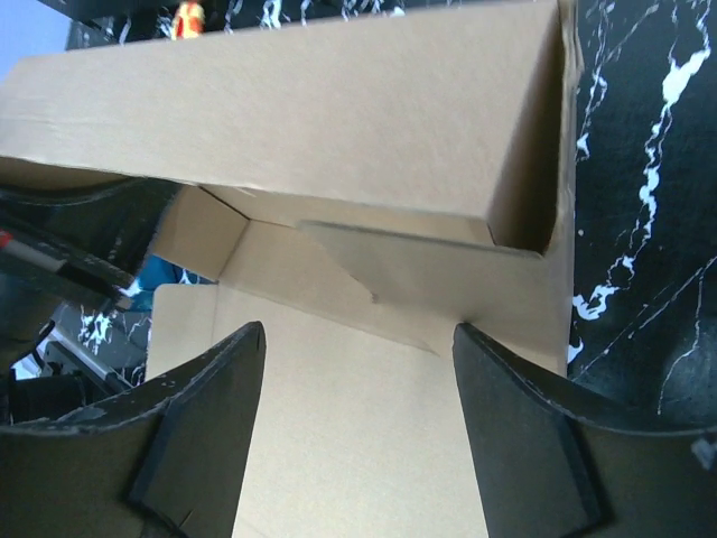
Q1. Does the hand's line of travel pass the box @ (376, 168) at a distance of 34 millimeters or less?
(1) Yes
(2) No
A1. (2)

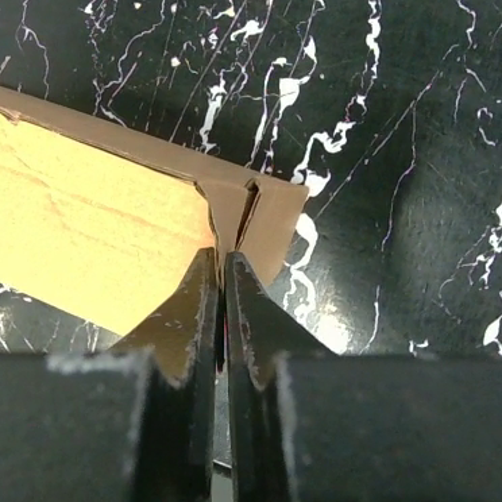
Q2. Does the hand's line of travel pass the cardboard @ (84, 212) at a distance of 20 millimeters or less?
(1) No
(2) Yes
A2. (1)

